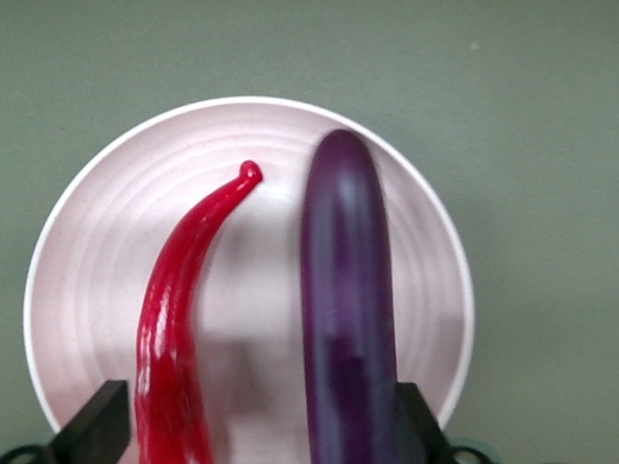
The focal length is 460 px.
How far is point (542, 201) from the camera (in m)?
0.23
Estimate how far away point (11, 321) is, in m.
0.22
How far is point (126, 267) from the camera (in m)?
0.22
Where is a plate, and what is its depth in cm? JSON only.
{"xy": [110, 225], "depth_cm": 21.3}
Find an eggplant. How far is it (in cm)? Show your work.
Location: (348, 299)
Endpoints: (303, 316), (392, 312)
Size in the image = sqrt((392 - 303)^2 + (316 - 312)^2) = 89 px
Real size ≈ 3.5 cm
Distance from the camera = focal length * real size / size in the image = 460 * 3.5 / 89 = 18.1 cm
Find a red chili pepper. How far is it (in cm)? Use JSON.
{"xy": [173, 433], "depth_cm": 19.4}
